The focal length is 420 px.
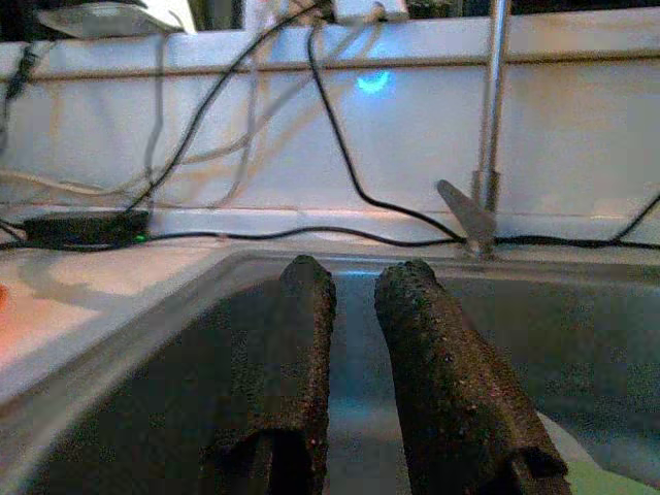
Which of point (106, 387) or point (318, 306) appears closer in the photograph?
point (318, 306)

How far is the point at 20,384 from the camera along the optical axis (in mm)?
217

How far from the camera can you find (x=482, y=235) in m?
0.390

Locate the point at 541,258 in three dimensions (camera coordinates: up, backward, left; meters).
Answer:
(-0.017, -0.427, -0.221)

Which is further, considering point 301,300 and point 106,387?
point 106,387

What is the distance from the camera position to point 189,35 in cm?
45.6

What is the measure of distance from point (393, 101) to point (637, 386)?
14.09 inches

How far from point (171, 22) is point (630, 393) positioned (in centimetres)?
60.1

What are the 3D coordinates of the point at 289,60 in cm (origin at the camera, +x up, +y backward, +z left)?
(19.3, -43.9, 4.2)

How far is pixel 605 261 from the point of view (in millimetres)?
410

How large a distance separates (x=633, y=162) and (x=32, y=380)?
545mm

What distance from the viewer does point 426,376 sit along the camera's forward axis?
0.226 feet

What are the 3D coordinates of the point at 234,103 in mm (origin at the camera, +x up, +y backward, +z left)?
(157, -469, 106)

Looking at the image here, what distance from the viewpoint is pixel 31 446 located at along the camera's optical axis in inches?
6.78

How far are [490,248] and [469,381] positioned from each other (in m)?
0.376

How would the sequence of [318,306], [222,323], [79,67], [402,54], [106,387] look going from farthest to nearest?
[79,67]
[402,54]
[222,323]
[106,387]
[318,306]

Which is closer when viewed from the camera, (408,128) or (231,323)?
(231,323)

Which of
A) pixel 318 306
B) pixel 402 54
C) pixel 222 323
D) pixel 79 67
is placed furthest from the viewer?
pixel 79 67

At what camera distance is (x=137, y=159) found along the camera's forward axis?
20.35 inches

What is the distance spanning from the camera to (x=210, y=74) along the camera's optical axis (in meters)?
0.471

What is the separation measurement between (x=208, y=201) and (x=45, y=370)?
31.8 cm

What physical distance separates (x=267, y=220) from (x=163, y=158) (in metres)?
0.149

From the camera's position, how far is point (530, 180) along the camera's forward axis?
45.6 centimetres
